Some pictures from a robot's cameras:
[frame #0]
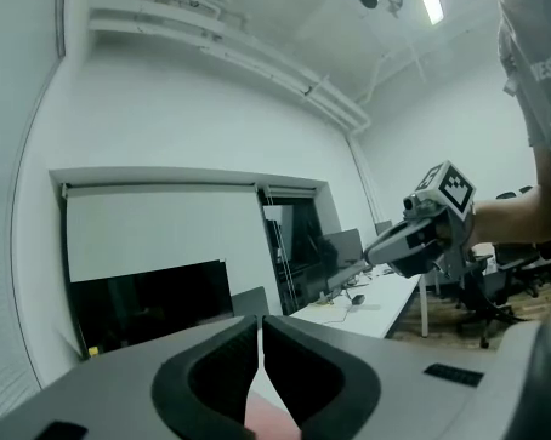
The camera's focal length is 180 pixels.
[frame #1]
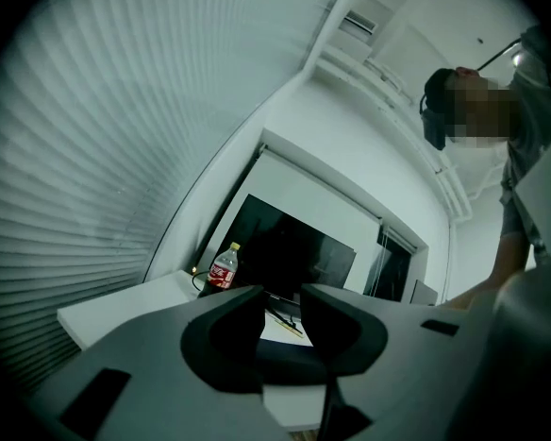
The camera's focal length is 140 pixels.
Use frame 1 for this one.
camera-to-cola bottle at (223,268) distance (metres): 0.4
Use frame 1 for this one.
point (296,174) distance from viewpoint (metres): 1.1
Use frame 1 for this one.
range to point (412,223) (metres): 1.2
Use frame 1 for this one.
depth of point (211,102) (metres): 0.3
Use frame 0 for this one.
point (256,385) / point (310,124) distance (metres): 2.5
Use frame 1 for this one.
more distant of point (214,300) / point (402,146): point (402,146)
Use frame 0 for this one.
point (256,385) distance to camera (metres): 0.5
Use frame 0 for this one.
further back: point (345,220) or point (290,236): point (345,220)
